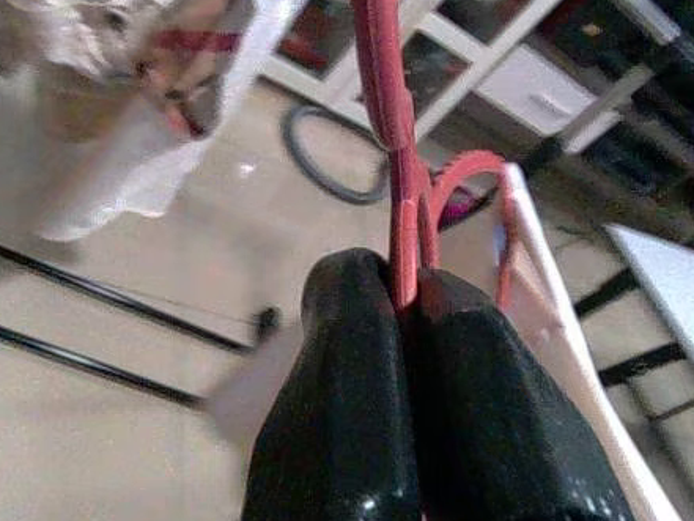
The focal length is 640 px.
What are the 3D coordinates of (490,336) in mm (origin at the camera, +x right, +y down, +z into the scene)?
(16, 8, 70)

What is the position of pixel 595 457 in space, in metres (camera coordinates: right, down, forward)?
(0.024, 0.019, 0.064)

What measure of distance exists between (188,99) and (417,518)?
602mm

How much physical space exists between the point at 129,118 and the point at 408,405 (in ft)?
2.108

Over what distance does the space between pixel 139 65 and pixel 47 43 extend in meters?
0.084

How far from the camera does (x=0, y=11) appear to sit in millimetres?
604

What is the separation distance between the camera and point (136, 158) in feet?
2.265

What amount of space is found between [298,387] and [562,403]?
1.09 inches

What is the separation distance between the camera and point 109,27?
1.907 ft

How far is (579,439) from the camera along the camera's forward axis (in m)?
0.064

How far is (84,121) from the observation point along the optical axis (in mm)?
716

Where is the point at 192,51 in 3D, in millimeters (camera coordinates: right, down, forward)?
(-145, -197, 589)

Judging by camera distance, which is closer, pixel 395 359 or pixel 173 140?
pixel 395 359

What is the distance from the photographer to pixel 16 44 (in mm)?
645

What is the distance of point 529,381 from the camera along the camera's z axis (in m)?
0.066

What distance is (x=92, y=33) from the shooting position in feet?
1.923

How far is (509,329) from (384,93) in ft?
0.112

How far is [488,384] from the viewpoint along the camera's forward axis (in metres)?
0.066
